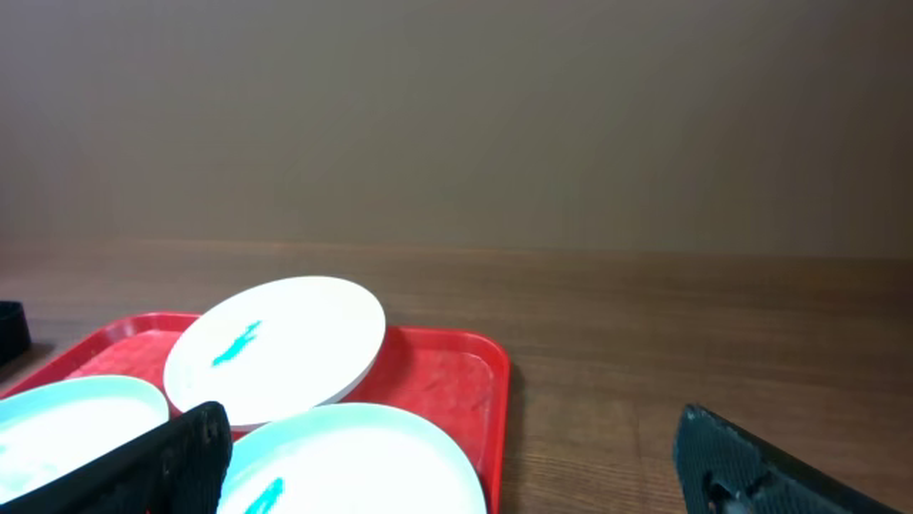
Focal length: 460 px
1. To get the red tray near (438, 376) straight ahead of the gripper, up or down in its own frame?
down
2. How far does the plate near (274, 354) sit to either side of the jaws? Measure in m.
0.158 left
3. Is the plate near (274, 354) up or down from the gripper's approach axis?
down
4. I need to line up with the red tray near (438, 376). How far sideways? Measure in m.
0.013 left
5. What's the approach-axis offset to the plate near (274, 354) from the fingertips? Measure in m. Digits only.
0.259
